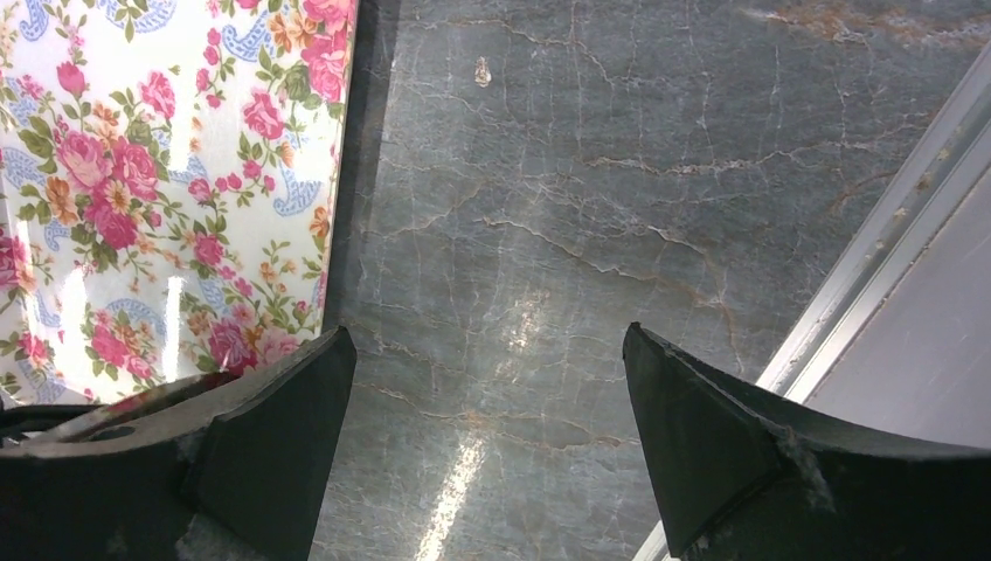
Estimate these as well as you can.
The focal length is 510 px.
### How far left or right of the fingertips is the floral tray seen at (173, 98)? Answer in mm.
143 mm left.

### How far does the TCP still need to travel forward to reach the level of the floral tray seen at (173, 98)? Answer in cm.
The floral tray seen at (173, 98) is 12.6 cm ahead.

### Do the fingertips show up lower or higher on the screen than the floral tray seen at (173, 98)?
In the photo, the fingertips appear lower than the floral tray seen at (173, 98).

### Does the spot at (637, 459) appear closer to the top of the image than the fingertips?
No.

